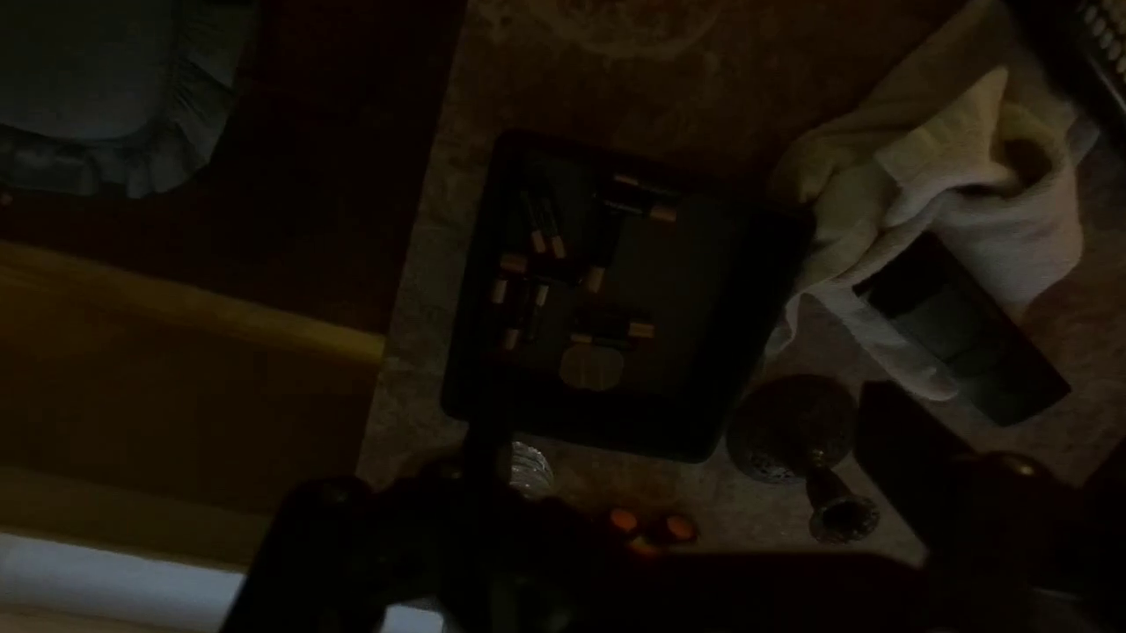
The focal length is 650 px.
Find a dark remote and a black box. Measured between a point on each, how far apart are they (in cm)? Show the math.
Dark remote: pixel (968, 330), depth ≈ 37.7 cm
Black box: pixel (729, 298), depth ≈ 39.9 cm
Difference across the image ≈ 13.5 cm
Depth difference = 39.9 - 37.7 = 2.2 cm
Distance = √(difference across the image² + depth difference²) = √(13.5² + 2.2²) = 13.7 cm
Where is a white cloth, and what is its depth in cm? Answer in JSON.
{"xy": [950, 192], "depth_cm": 32.1}
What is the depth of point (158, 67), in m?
0.439
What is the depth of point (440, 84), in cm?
85.1
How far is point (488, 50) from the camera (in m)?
0.338
